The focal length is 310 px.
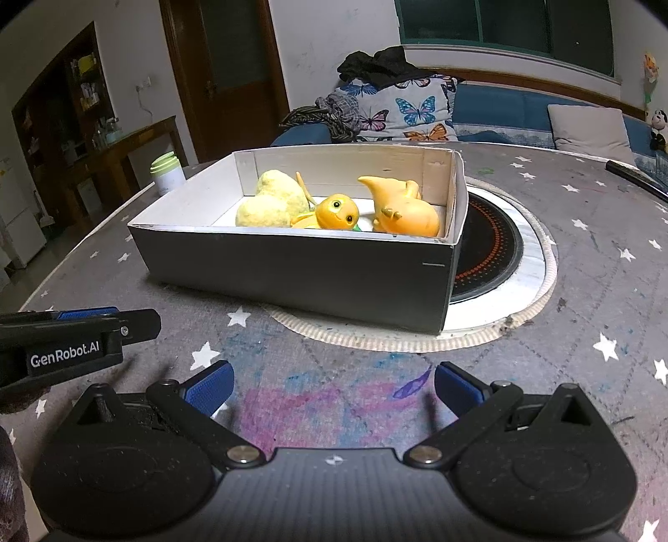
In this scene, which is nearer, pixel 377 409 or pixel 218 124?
pixel 377 409

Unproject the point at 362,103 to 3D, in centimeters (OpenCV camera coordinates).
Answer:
(14.6, -94.2, 137.4)

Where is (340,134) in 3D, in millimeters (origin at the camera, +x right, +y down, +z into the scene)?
(32, -763, 1401)

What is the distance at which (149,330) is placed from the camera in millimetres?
151

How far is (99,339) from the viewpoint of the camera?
92mm

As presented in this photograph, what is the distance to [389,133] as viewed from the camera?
1.393m

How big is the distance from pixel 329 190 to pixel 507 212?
20.9 centimetres

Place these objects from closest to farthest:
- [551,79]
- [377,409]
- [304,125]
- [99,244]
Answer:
[377,409], [99,244], [304,125], [551,79]

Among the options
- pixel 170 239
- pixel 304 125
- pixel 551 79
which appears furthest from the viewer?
pixel 551 79

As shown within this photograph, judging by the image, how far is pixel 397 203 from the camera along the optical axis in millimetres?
239

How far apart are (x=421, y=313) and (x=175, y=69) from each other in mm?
2507

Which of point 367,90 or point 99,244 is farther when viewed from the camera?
point 367,90

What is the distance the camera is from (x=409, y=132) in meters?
1.367

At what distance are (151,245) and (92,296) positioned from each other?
0.496 ft

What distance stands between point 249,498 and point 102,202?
4.294 m

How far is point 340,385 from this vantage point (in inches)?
6.88

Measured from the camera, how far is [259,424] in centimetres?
16.1

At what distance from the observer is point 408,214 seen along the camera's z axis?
0.228 metres

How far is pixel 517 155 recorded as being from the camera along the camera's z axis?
1.452 ft

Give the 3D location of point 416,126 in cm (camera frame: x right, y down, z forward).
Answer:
(40.9, -80.6, 135.4)

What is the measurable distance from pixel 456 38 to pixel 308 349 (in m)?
2.658

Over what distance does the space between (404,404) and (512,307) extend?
0.365 feet

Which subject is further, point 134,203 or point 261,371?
point 134,203
